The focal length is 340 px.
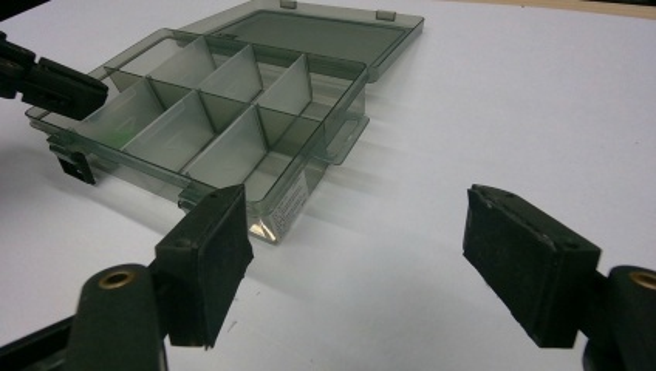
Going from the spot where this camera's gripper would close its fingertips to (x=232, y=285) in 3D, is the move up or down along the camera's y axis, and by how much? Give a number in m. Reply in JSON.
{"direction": "down", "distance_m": 0.019}

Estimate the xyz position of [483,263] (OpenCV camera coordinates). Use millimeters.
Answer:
(42, 21, 90)

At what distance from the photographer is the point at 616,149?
211 millimetres

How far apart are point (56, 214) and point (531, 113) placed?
331 millimetres

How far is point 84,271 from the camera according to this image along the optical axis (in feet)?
0.61

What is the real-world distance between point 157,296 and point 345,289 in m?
0.12

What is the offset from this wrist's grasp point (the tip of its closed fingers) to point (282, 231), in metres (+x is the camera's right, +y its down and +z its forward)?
(-0.034, 0.019, 0.073)

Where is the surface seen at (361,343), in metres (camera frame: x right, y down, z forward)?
(0.015, 0.072, 0.151)

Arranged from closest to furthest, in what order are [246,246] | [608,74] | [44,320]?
[246,246] < [44,320] < [608,74]

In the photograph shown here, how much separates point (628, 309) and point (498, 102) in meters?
0.23

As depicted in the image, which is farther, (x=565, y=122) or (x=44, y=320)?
(x=565, y=122)

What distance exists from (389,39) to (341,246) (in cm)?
22.5

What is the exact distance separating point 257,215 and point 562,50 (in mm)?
296

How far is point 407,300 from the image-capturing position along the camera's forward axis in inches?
6.38

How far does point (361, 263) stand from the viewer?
17.7 centimetres

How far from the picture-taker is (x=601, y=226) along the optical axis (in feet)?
0.58

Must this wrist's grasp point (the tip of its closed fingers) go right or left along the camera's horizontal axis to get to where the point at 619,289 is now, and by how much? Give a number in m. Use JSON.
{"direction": "right", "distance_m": 0.043}

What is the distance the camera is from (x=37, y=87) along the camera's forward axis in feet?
0.68

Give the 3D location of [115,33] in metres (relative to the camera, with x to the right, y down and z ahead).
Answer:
(-0.251, -0.179, 0.394)

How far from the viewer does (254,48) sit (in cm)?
26.0

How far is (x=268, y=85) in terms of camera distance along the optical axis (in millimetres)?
284

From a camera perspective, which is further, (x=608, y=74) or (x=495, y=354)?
(x=608, y=74)

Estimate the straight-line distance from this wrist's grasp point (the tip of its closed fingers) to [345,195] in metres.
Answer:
0.10

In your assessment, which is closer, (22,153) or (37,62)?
(37,62)

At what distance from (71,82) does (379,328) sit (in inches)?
9.33

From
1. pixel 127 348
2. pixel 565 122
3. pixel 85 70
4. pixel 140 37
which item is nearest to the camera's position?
pixel 127 348

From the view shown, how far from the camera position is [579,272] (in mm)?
66
